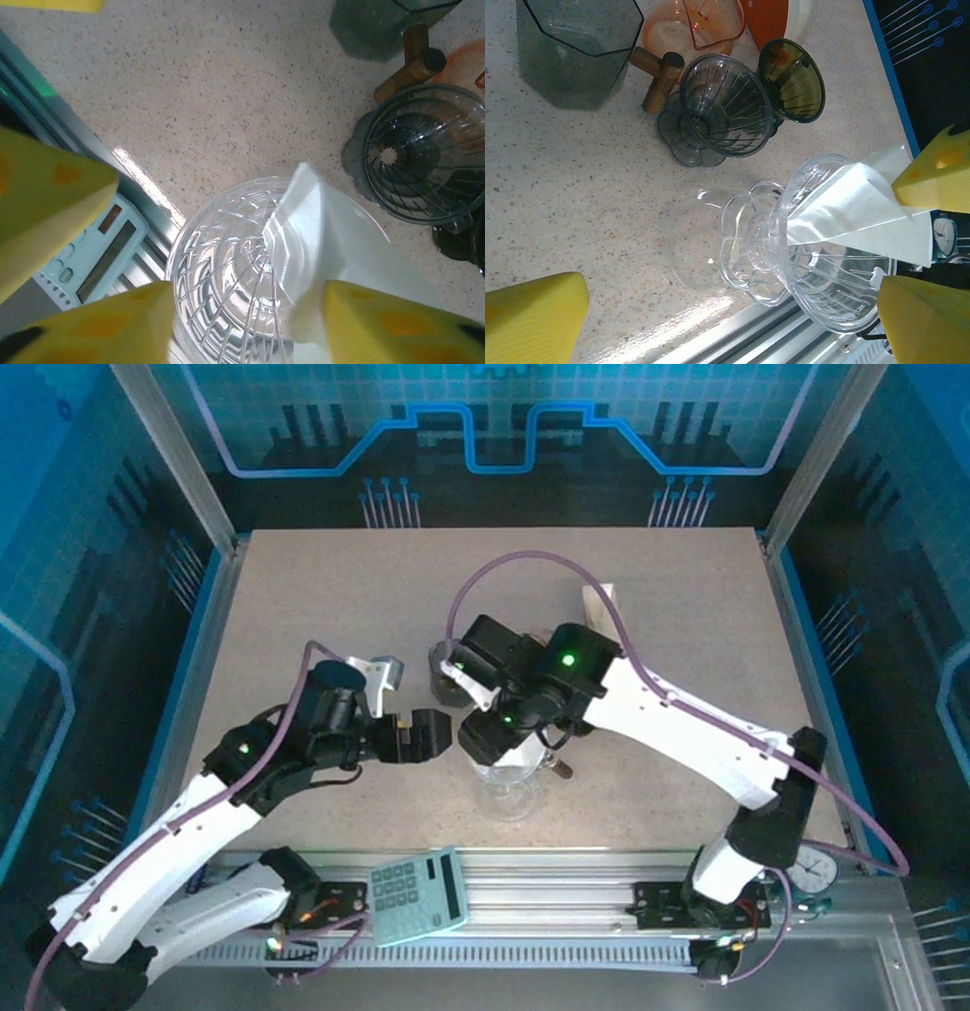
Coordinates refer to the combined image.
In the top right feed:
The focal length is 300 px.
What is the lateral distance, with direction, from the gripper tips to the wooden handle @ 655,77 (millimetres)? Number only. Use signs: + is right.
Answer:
-69
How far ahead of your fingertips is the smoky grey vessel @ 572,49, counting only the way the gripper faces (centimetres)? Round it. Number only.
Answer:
15
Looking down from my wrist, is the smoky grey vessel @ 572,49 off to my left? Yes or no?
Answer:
Yes
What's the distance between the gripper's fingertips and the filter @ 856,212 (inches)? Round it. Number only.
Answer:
4
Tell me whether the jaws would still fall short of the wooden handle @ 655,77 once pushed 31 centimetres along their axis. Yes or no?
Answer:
No
